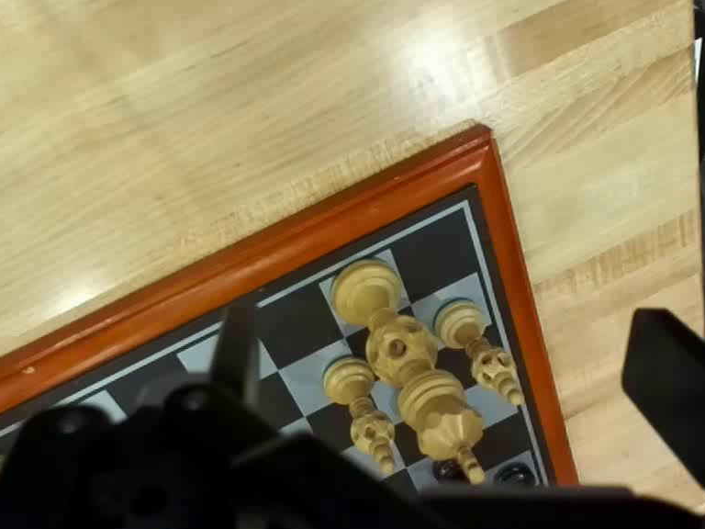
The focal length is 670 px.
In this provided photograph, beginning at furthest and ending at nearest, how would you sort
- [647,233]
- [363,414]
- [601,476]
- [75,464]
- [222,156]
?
[601,476], [647,233], [363,414], [222,156], [75,464]

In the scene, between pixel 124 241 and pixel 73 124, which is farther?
pixel 124 241

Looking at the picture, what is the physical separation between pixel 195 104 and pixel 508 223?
17.1cm

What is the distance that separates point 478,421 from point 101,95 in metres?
0.20

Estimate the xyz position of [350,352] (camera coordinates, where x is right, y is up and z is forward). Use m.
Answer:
(-0.001, -0.047, 0.364)

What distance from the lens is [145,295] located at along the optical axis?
32.3 centimetres

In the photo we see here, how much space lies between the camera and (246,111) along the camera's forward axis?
0.30 metres

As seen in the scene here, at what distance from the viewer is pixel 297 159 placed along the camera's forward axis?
1.040 ft

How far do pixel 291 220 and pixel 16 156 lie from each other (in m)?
0.12

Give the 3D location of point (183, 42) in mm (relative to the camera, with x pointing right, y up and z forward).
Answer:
(-70, 91, 273)

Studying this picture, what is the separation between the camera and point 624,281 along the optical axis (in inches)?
17.04

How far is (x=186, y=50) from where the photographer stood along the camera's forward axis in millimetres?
276

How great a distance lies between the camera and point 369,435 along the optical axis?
333 mm

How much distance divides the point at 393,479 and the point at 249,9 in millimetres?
291

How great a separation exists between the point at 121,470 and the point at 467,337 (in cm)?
27.4

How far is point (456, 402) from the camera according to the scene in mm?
264

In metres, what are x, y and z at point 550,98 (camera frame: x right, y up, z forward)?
(0.100, 0.084, 0.346)

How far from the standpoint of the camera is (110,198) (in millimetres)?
297

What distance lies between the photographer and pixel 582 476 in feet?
1.74

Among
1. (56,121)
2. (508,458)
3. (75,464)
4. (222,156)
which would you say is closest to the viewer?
(75,464)

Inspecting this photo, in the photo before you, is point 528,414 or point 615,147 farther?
point 528,414

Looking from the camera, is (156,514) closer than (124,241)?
Yes

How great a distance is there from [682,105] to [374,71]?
0.604ft
